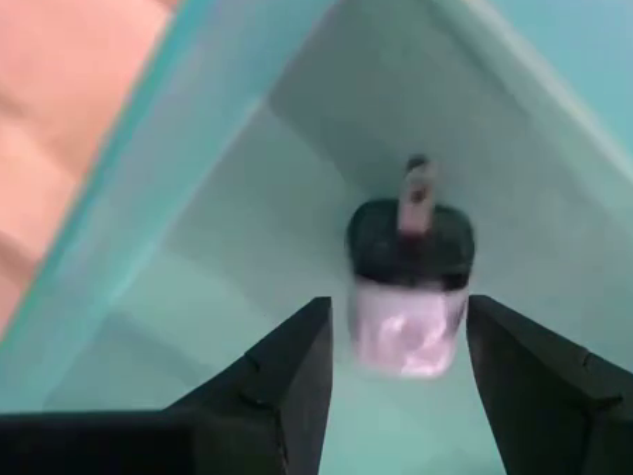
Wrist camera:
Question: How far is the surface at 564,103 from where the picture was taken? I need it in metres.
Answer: 0.101 m

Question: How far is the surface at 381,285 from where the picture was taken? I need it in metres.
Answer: 0.108 m

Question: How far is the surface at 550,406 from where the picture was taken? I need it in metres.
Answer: 0.065 m

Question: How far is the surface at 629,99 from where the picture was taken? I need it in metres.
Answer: 0.098 m

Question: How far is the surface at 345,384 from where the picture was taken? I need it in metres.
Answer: 0.163 m

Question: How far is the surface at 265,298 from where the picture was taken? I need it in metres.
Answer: 0.148 m

